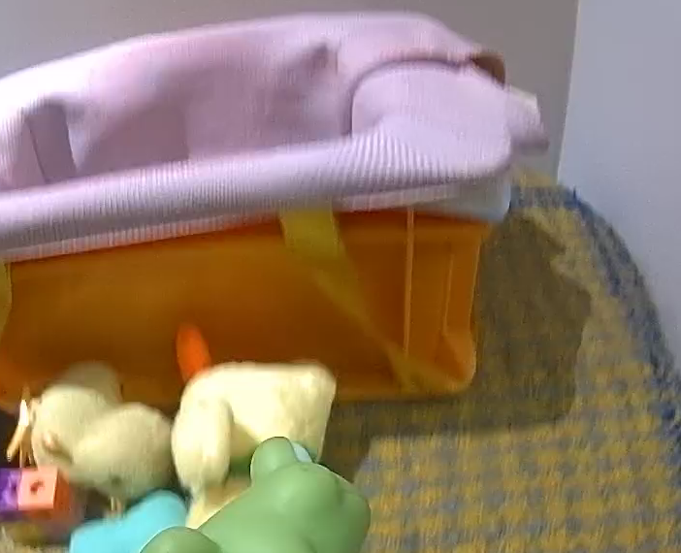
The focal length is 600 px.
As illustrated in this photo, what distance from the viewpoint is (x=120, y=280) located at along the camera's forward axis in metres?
0.258

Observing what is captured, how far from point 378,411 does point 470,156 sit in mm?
145

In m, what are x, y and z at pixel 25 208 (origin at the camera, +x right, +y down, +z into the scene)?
(-0.124, -0.033, 0.218)

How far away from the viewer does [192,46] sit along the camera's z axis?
34.2 centimetres

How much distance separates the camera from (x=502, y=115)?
24.7cm

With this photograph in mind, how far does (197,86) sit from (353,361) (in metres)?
0.191

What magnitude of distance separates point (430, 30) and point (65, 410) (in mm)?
294

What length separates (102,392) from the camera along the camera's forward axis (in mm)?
278

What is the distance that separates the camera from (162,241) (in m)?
0.241

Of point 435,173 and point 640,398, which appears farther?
point 640,398

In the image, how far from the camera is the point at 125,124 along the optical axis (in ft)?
1.131

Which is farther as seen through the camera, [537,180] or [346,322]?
[537,180]

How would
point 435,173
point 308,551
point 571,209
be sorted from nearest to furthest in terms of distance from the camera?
point 308,551, point 435,173, point 571,209

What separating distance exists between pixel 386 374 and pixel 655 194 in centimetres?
25.8

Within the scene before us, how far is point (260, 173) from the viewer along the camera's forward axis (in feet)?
0.711

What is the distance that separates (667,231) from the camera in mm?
384

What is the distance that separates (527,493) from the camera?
25.8 centimetres

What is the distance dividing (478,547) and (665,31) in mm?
355

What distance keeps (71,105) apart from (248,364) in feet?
0.636

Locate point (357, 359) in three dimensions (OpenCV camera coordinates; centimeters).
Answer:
(0.9, 4.2, 30.3)

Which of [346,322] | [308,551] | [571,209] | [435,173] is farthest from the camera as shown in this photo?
[571,209]

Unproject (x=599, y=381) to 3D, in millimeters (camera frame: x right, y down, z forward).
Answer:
(145, 51, 308)

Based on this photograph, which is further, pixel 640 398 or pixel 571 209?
pixel 571 209
